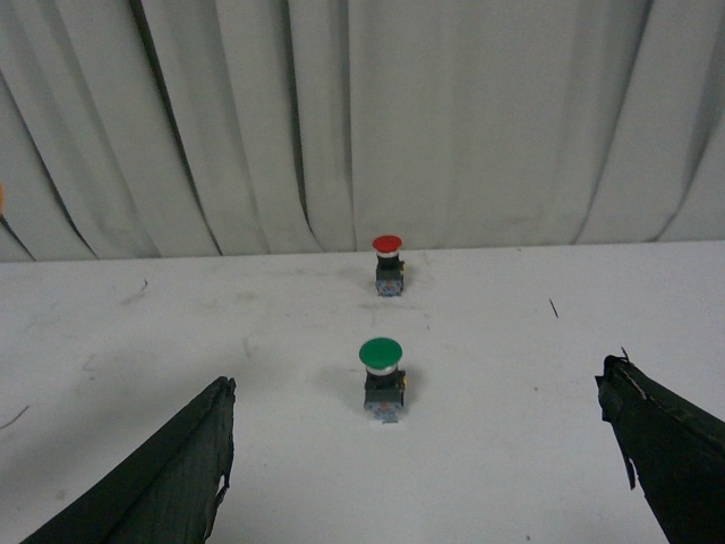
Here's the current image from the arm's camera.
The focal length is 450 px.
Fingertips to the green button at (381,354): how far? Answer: Roughly 30.3 cm.
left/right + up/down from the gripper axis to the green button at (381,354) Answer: Right: 0.7 cm, down: 19.0 cm.
